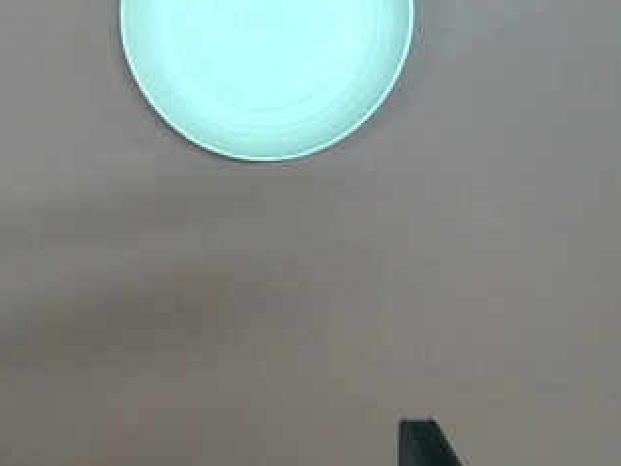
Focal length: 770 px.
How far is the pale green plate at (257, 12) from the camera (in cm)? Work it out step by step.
Actual size: about 22.3 cm
Opposite edges: (122, 12), (411, 12)
Size in pixels = 411 - 122 = 289 px
Distance from the camera = focal length * actual size / size in pixels = 770 * 22.3 / 289 = 59.4 cm
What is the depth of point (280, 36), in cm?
60.7
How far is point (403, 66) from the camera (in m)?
0.610
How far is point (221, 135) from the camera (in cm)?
61.0
